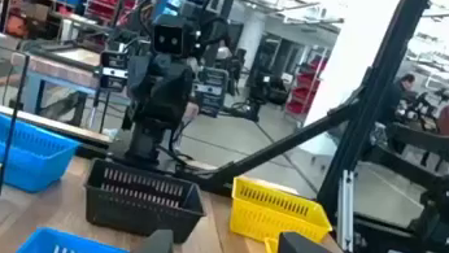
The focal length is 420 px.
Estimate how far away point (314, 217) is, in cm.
69.7
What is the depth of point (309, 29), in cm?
384.1
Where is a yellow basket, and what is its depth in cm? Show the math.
Location: (271, 213)
Edge pixels: (233, 203), (325, 234)
Apparent size = sqrt((325 - 233)^2 + (234 - 203)^2) = 97 px
Actual size ≈ 14.7 cm
Distance = focal length * actual size / apparent size = 420 * 14.7 / 97 = 63.6 cm
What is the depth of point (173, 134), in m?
0.756
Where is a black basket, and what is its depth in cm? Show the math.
Location: (142, 201)
Edge pixels: (85, 188), (199, 218)
Apparent size = sqrt((199 - 85)^2 + (218 - 188)^2) = 118 px
Actual size ≈ 14.7 cm
Distance = focal length * actual size / apparent size = 420 * 14.7 / 118 = 52.3 cm
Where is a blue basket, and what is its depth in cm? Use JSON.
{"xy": [46, 168], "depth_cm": 56.0}
